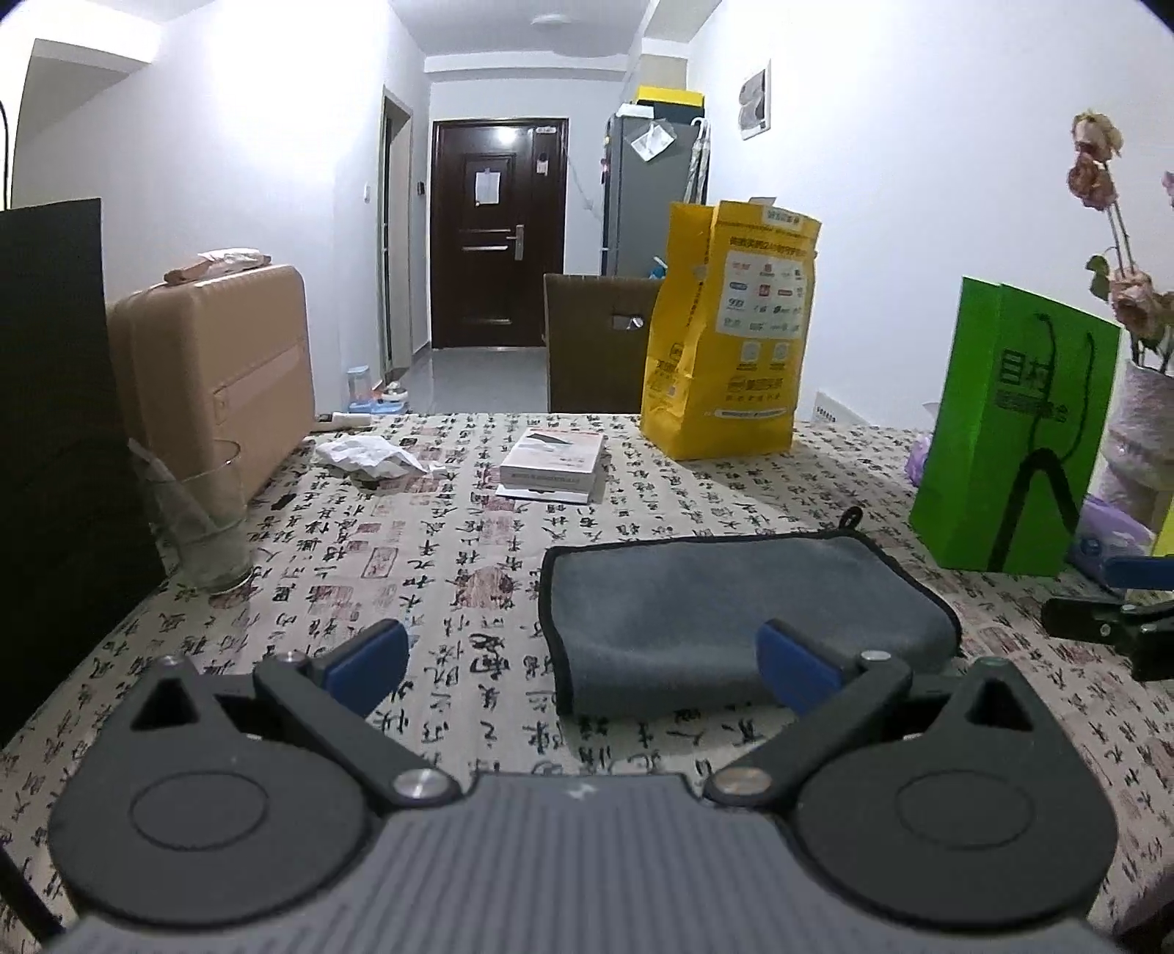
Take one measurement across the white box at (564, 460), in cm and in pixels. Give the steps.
Actual size: about 9.7 cm
Edges: (505, 457), (598, 462)
Apparent size = sqrt((598 - 505)^2 + (462 - 457)^2) = 93 px
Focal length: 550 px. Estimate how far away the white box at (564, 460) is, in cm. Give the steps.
Distance from the camera = focal length * actual size / apparent size = 550 * 9.7 / 93 = 57.4 cm
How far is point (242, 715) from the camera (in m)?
0.077
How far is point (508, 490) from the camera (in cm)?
55.2
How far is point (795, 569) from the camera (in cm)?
41.3
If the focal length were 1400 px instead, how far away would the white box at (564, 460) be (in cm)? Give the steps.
Distance from the camera = focal length * actual size / apparent size = 1400 * 9.7 / 93 = 146.0 cm
